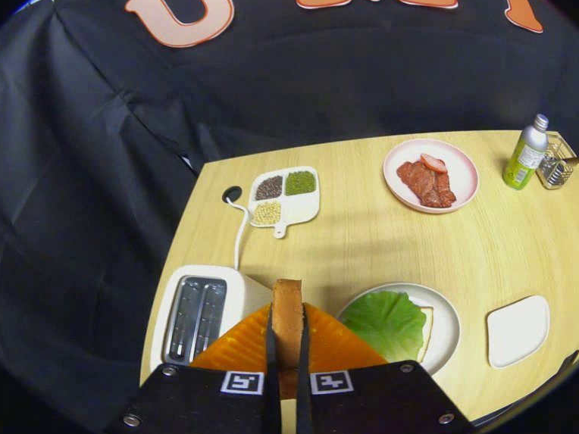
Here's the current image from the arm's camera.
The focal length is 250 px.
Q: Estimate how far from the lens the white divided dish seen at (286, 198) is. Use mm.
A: 536 mm
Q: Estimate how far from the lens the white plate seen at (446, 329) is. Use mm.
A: 264 mm
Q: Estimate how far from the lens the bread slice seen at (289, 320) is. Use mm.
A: 109 mm
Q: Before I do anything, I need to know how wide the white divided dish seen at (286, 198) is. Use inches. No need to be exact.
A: 6 in
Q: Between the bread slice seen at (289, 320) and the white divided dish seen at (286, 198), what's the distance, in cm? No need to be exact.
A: 43 cm
